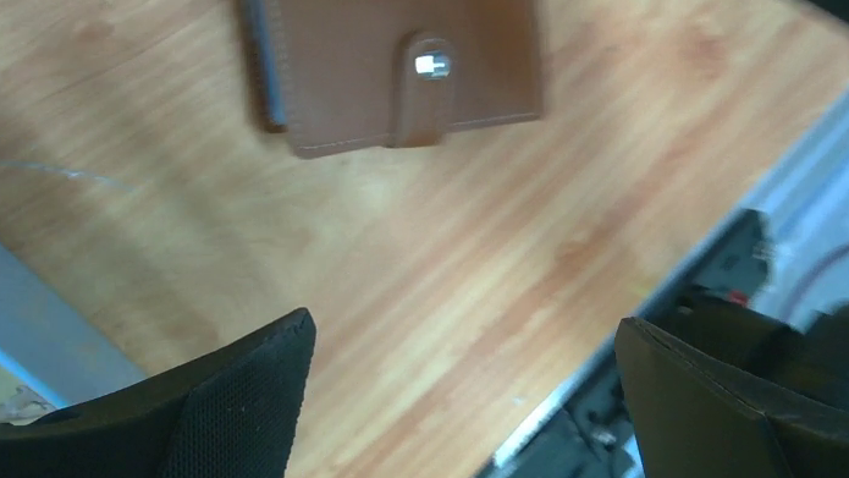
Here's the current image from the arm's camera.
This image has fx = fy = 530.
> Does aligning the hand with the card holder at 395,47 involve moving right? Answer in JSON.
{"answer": false}
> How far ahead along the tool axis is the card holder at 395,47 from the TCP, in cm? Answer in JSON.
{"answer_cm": 8.9}
